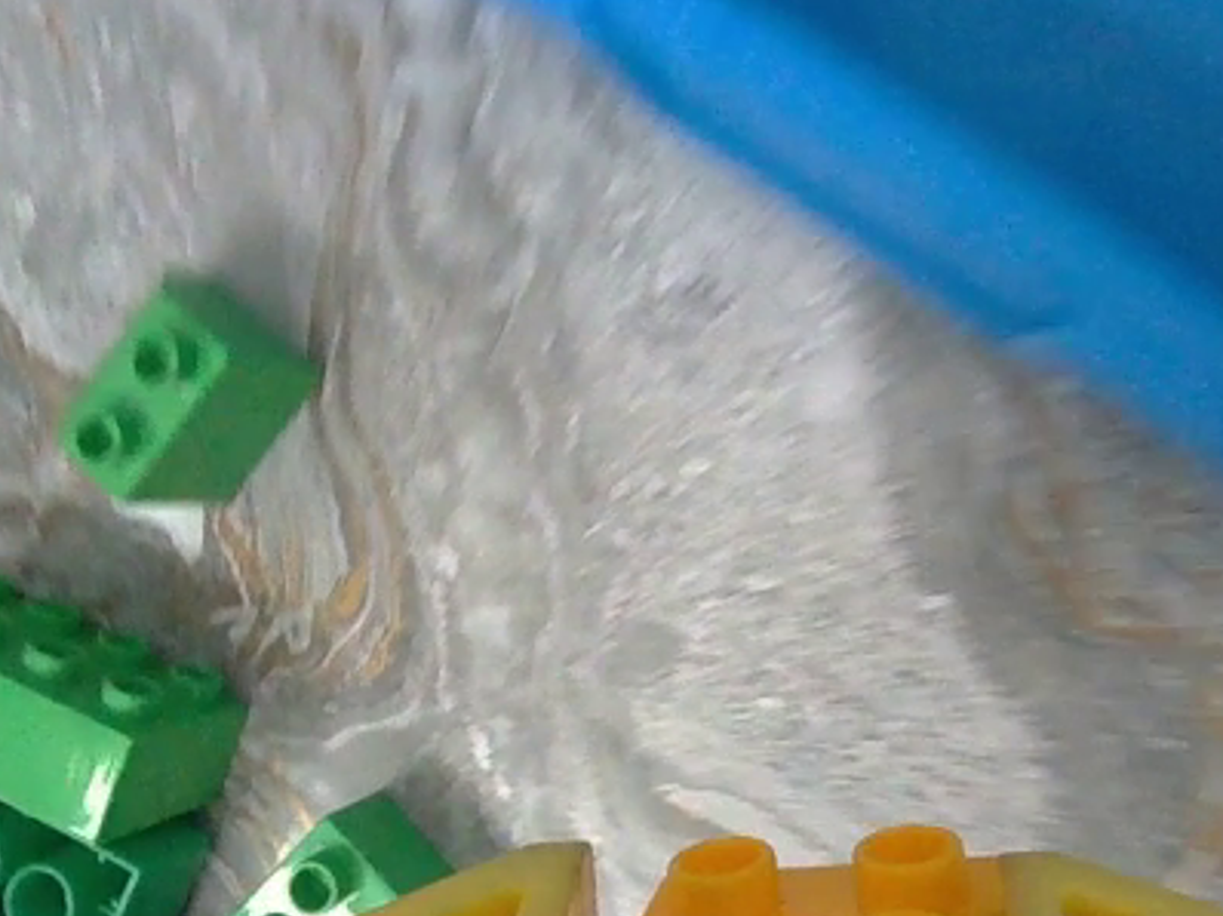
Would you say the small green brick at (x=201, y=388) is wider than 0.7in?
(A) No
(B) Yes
B

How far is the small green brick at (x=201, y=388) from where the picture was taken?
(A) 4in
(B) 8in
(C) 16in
B

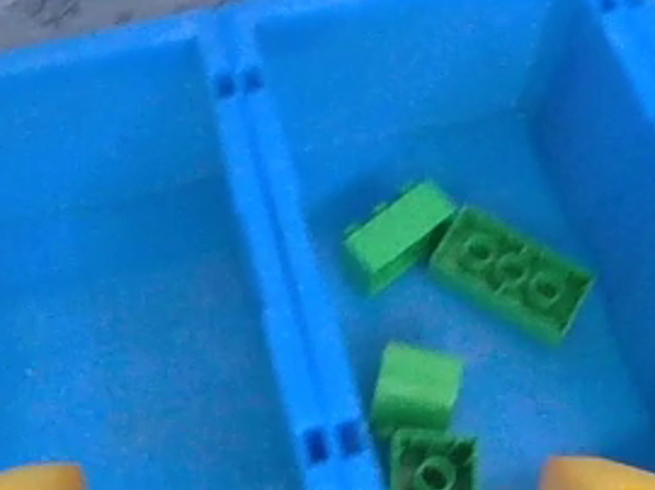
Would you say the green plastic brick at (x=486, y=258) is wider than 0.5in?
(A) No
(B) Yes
B

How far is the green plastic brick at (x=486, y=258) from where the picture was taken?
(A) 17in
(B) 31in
A

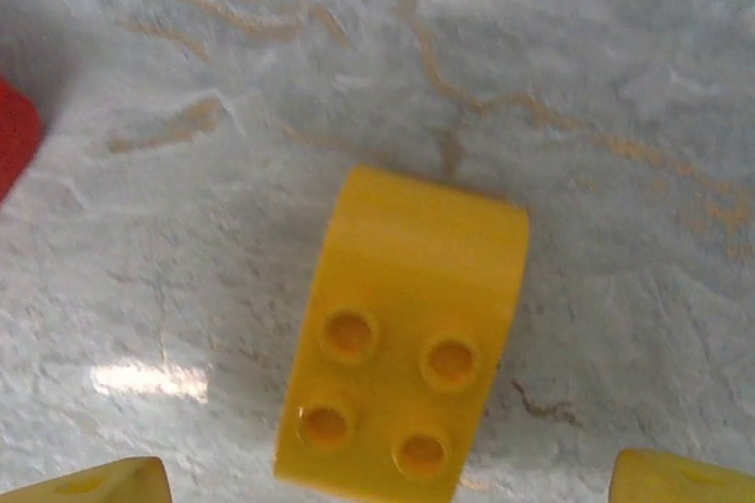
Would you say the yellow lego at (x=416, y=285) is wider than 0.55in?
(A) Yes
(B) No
A

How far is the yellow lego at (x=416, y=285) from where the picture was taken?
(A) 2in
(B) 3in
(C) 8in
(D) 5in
B

